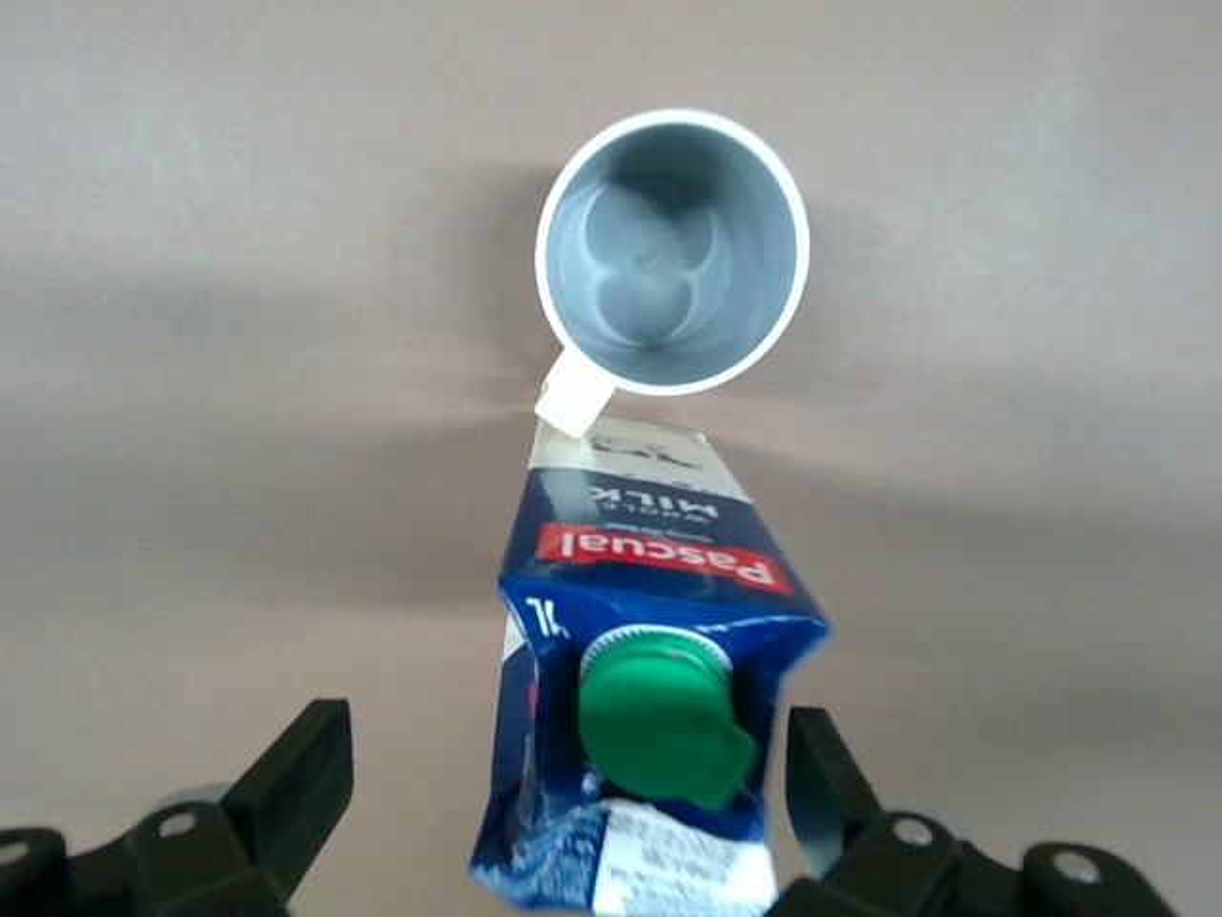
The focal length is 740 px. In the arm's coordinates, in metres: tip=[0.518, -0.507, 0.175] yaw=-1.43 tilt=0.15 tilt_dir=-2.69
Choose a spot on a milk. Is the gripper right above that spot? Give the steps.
Milk: pixel (640, 717)
Where the gripper would land: (570, 746)
Offset right in the image ≈ 0.015 m
Offset up in the image ≈ 0.017 m
Image right, in the arm's axes = (cos(yaw), sin(yaw)) = (cos(-1.43), sin(-1.43)) = (0.140, -0.990)
Image up, in the arm's axes = (-sin(yaw), cos(yaw)) = (0.990, 0.140)
Move = offset right · image right + offset up · image up = 0.015 · (0.140, -0.990) + 0.017 · (0.990, 0.140) = (0.019, -0.012) m
Goal = tip + move = (0.518, -0.507) + (0.019, -0.012) = (0.537, -0.519) m
Length of the move = √(0.019² + (-0.012)²) = 0.022 m
Lined up (within 0.02 m)? 0.022 ≥ 0.02, so no
